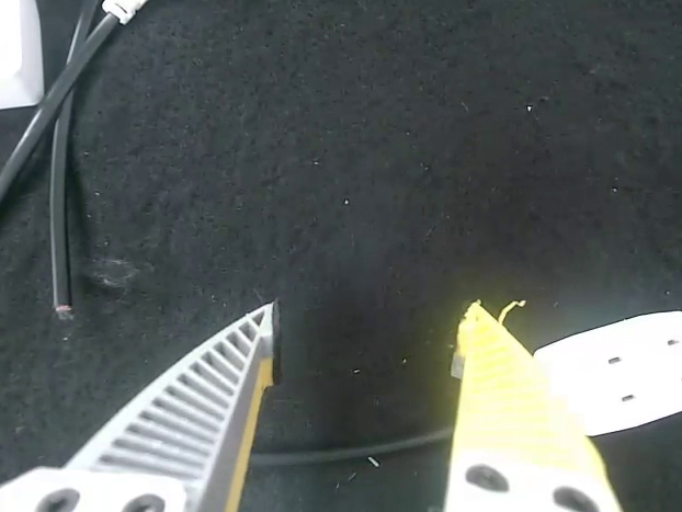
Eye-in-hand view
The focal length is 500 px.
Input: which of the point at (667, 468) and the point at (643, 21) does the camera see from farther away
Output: It's the point at (643, 21).
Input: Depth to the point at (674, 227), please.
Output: It's about 19.3 centimetres away.
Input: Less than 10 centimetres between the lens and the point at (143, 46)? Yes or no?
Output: no
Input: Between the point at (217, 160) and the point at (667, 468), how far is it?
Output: That's roughly 18.5 centimetres.
